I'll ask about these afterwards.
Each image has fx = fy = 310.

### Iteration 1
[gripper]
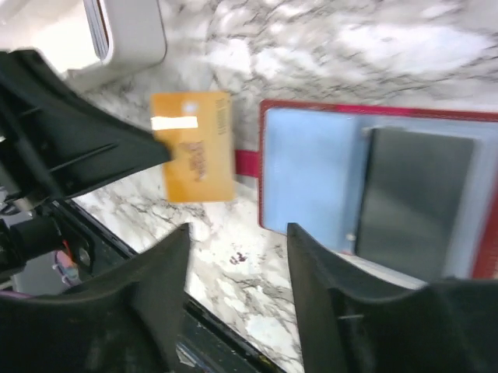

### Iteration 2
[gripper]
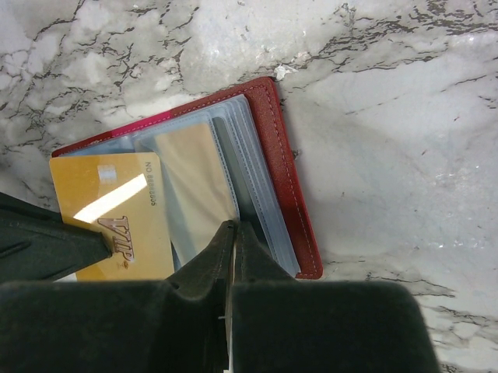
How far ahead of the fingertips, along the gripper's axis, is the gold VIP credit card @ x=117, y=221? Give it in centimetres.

Approx. 1.1 cm.

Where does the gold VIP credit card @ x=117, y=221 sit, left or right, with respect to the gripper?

From what I can see, left.

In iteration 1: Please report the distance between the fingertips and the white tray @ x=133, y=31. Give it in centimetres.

It measures 18.8 cm.

